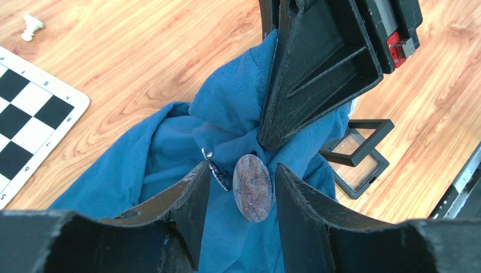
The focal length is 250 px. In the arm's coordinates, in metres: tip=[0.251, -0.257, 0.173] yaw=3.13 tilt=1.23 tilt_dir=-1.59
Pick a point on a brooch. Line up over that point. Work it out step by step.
Brooch: pixel (252, 187)
Spot straight below the gripper: (242, 169)
Error right in the image ≈ 0.007 m
Error up in the image ≈ -0.012 m
Image right, in the arm's axes = (cos(yaw), sin(yaw)) = (cos(3.13), sin(3.13)) = (-1.000, 0.012)
Image up, in the arm's axes = (-sin(yaw), cos(yaw)) = (-0.012, -1.000)
Move = error right · image right + error up · image up = 0.007 · (-1.000, 0.012) + (-0.012) · (-0.012, -1.000) = (-0.007, 0.012) m
New position = tip + move = (0.251, -0.257) + (-0.007, 0.012) = (0.244, -0.245) m
Distance to move = √((-0.007)² + 0.012²) = 0.014 m
Lined up to begin with (within 0.02 m)? 0.014 < 0.02, so yes
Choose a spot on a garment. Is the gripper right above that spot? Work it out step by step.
Garment: pixel (170, 142)
Spot straight below the gripper: (242, 169)
Error right in the image ≈ -0.081 m
Error up in the image ≈ 0.055 m
Image right, in the arm's axes = (cos(yaw), sin(yaw)) = (cos(3.13), sin(3.13)) = (-1.000, 0.012)
Image up, in the arm's axes = (-sin(yaw), cos(yaw)) = (-0.012, -1.000)
Move = error right · image right + error up · image up = -0.081 · (-1.000, 0.012) + 0.055 · (-0.012, -1.000) = (0.080, -0.056) m
New position = tip + move = (0.251, -0.257) + (0.080, -0.056) = (0.331, -0.313) m
Distance to move = √(0.080² + (-0.056)²) = 0.098 m
Lined up (within 0.02 m)? 0.098 ≥ 0.02, so no
